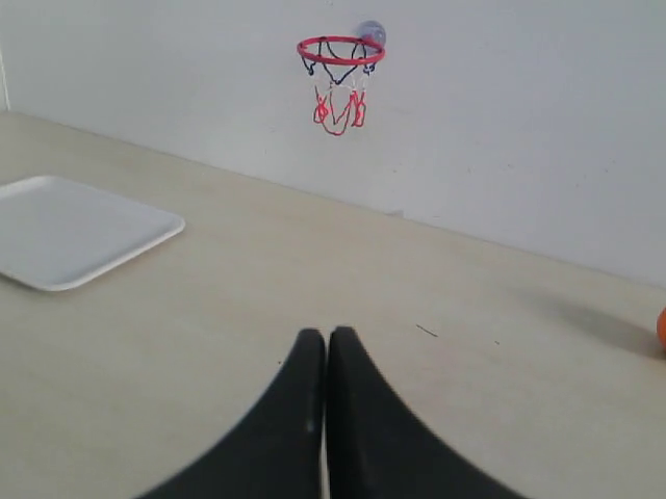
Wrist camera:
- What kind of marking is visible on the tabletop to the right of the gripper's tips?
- There is a short, dark, thin line on the tabletop.
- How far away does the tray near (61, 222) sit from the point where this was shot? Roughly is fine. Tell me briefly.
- It's about 62 cm away.
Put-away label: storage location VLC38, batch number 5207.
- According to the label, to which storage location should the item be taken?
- The item should be taken to storage location VLC38.
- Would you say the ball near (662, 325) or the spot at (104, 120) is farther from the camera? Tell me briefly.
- I think the spot at (104, 120).
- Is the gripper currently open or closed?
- The gripper is closed.
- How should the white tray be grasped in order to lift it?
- By its raised rim, keeping it level.
